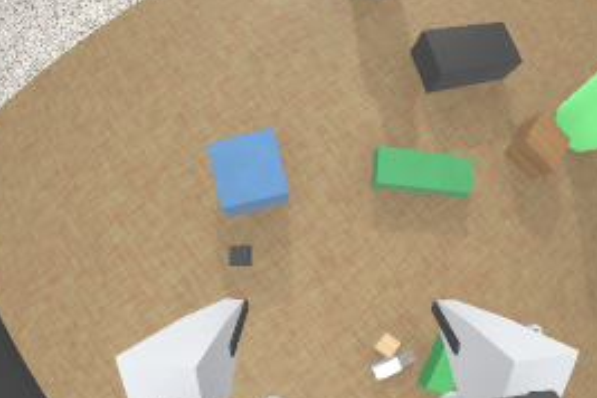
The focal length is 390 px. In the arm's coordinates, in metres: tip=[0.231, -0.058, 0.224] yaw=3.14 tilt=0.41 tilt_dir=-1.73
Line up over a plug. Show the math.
Plug: pixel (392, 363)
Spot straight below the gripper: (307, 278)
Error right in the picture ≈ 0.074 m
Error up in the picture ≈ -0.075 m
Picture right, in the arm's axes = (cos(yaw), sin(yaw)) = (cos(3.14), sin(3.14)) = (-1.000, 0.002)
Picture up, in the arm's axes = (-sin(yaw), cos(yaw)) = (-0.002, -1.000)
Move = error right · picture right + error up · picture up = 0.074 · (-1.000, 0.002) + (-0.075) · (-0.002, -1.000) = (-0.074, 0.075) m
Target = tip + move = (0.231, -0.058) + (-0.074, 0.075) = (0.157, 0.017) m
Length of the move = √((-0.074)² + 0.075²) = 0.105 m
Already lined up (within 0.02 m)? 0.105 ≥ 0.02, so no
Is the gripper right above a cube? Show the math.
Cube: pixel (385, 343)
Spot straight below the gripper: (307, 278)
Error right in the picture ≈ 0.066 m
Error up in the picture ≈ -0.056 m
Picture right, in the arm's axes = (cos(yaw), sin(yaw)) = (cos(3.14), sin(3.14)) = (-1.000, 0.002)
Picture up, in the arm's axes = (-sin(yaw), cos(yaw)) = (-0.002, -1.000)
Move = error right · picture right + error up · picture up = 0.066 · (-1.000, 0.002) + (-0.056) · (-0.002, -1.000) = (-0.066, 0.056) m
Target = tip + move = (0.231, -0.058) + (-0.066, 0.056) = (0.165, -0.002) m
Length of the move = √((-0.066)² + 0.056²) = 0.087 m
Lined up (within 0.02 m)? 0.087 ≥ 0.02, so no
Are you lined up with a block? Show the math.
Block: pixel (249, 173)
Spot straight below the gripper: (307, 278)
Error right in the picture ≈ -0.049 m
Error up in the picture ≈ 0.080 m
Picture right, in the arm's axes = (cos(yaw), sin(yaw)) = (cos(3.14), sin(3.14)) = (-1.000, 0.002)
Picture up, in the arm's axes = (-sin(yaw), cos(yaw)) = (-0.002, -1.000)
Move = error right · picture right + error up · picture up = -0.049 · (-1.000, 0.002) + 0.080 · (-0.002, -1.000) = (0.049, -0.080) m
Target = tip + move = (0.231, -0.058) + (0.049, -0.080) = (0.280, -0.138) m
Length of the move = √(0.049² + (-0.080)²) = 0.094 m
Lined up (within 0.02 m)? 0.094 ≥ 0.02, so no
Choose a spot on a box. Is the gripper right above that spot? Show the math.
Box: pixel (463, 54)
Spot straight below the gripper: (307, 278)
Error right in the picture ≈ 0.140 m
Error up in the picture ≈ 0.205 m
Picture right, in the arm's axes = (cos(yaw), sin(yaw)) = (cos(3.14), sin(3.14)) = (-1.000, 0.002)
Picture up, in the arm's axes = (-sin(yaw), cos(yaw)) = (-0.002, -1.000)
Move = error right · picture right + error up · picture up = 0.140 · (-1.000, 0.002) + 0.205 · (-0.002, -1.000) = (-0.140, -0.205) m
Target = tip + move = (0.231, -0.058) + (-0.140, -0.205) = (0.091, -0.263) m
Length of the move = √((-0.140)² + (-0.205)²) = 0.248 m
Lined up (within 0.02 m)? 0.248 ≥ 0.02, so no
